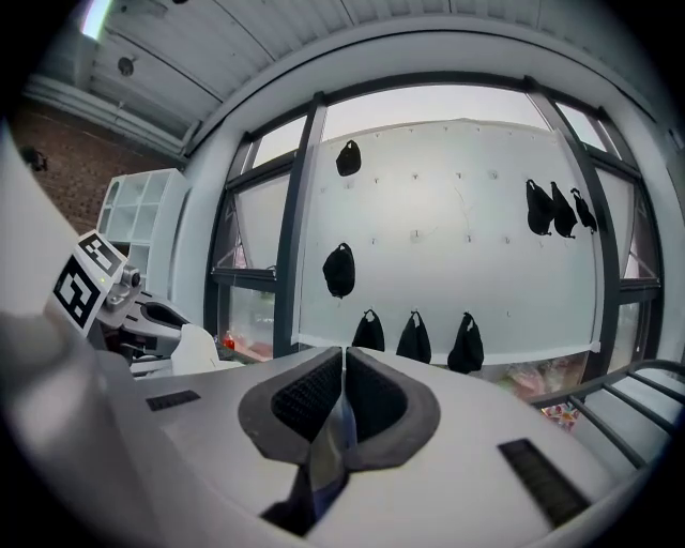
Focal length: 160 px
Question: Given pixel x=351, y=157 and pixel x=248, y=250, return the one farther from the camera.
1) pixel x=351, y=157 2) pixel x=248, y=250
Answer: 2

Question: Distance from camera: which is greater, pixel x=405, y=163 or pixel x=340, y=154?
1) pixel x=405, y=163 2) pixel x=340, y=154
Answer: 2

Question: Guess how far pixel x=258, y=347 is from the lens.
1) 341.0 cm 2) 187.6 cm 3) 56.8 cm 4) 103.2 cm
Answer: 4

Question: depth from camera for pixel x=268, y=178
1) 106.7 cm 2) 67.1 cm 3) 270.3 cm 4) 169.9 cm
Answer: 1

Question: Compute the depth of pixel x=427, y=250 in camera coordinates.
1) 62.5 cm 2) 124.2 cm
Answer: 1

